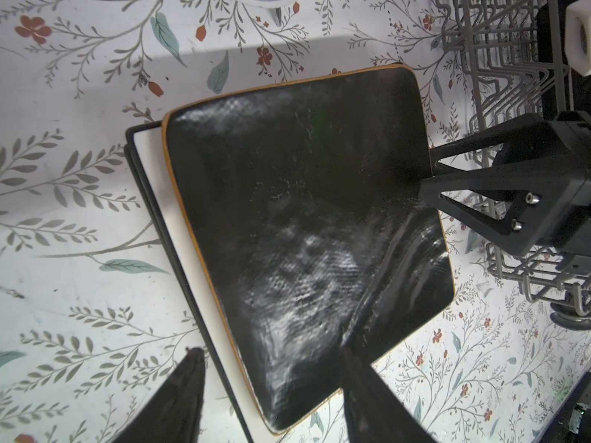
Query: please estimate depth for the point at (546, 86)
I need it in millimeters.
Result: 391
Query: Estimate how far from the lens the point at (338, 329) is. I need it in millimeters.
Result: 185
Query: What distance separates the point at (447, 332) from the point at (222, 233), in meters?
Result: 0.315
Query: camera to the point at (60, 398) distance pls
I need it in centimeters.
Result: 14.2
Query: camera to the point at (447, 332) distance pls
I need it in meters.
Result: 0.321
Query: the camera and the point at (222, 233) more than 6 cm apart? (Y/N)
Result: Y
